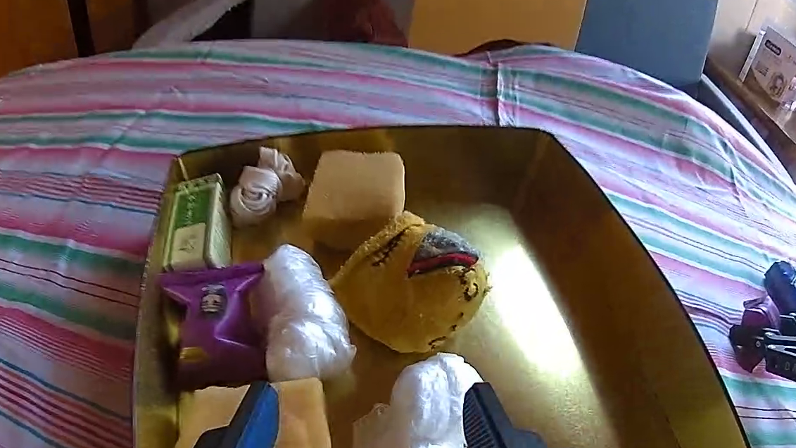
Tell me the width of the yellow plush toy near (x=416, y=281) in the real world. Answer in centimeters. Roughly is fine. Don't use digits. Answer: seven centimetres
